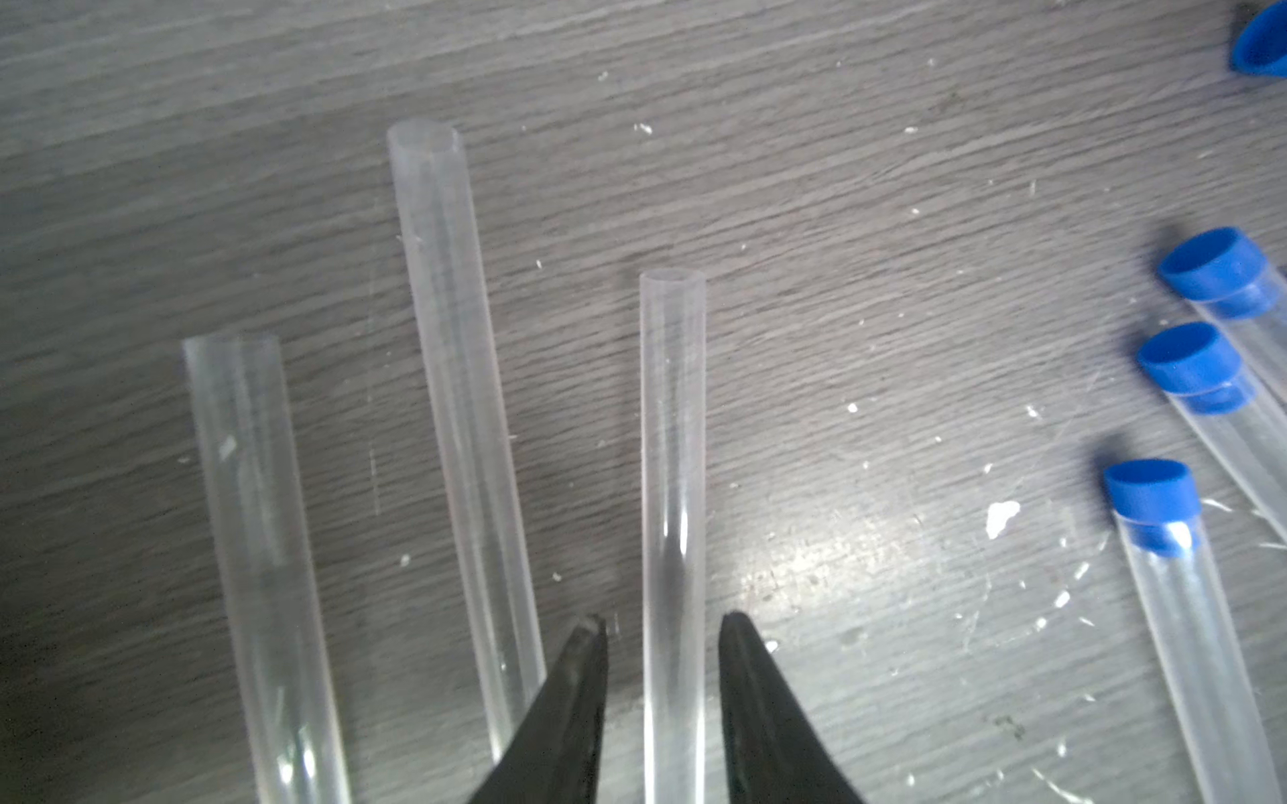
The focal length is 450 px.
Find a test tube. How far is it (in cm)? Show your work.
Pixel: (234, 364)
Edge pixels: (221, 578), (311, 564)
Size in pixels = sqrt((311 - 221)^2 + (578 - 564)^2) = 91 px
Real size ≈ 2.0 cm
Distance = focal length * real size / size in pixels = 450 * 2.0 / 91 = 9.9 cm
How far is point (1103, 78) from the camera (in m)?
0.120
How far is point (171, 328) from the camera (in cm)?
10.1
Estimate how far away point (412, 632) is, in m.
0.107
